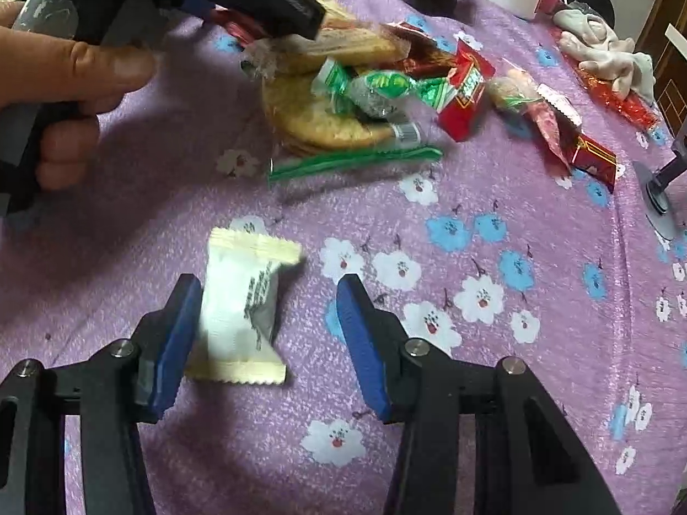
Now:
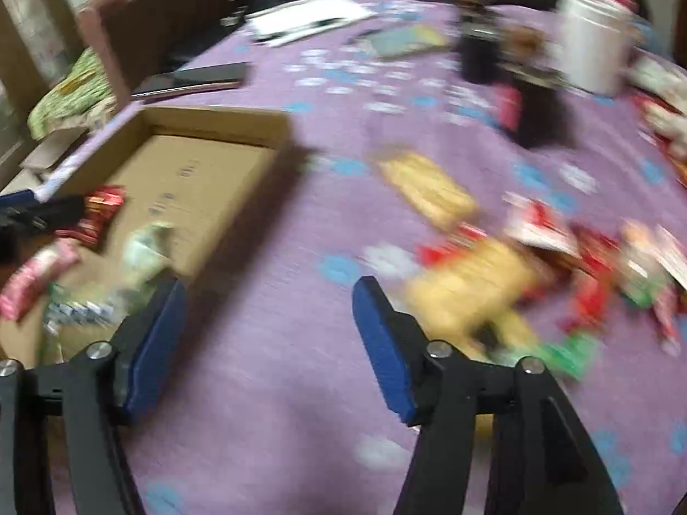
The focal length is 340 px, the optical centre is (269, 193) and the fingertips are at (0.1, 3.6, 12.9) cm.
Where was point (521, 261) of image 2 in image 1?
[383, 36]
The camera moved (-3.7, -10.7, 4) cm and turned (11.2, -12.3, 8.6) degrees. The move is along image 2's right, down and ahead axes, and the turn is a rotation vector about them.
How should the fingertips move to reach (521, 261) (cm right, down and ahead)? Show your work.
Match in image 1: (383, 36)
Lens distortion: too large to triangulate
Depth ≈ 14.1 cm
Right of the camera ≈ 13.4 cm
Down from the camera ≈ 3.6 cm
Offset = (right, down, depth) − fingertips = (13.4, 3.6, 14.1) − (0.1, 3.6, 12.9) = (13.3, 0.0, 1.2) cm
Between the fingers? no
